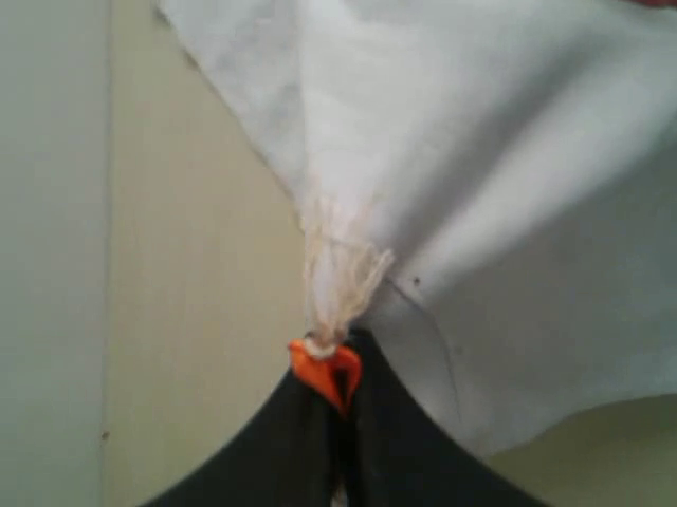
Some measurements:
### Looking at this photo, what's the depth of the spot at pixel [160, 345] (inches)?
approximately 18 in

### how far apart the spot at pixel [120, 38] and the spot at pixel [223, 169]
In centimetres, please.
approximately 15 cm

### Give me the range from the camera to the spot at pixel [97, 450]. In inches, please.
approximately 21 in

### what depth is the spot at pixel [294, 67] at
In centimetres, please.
approximately 33 cm

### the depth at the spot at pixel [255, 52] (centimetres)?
approximately 34 cm

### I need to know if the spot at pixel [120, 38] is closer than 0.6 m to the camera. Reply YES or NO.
YES

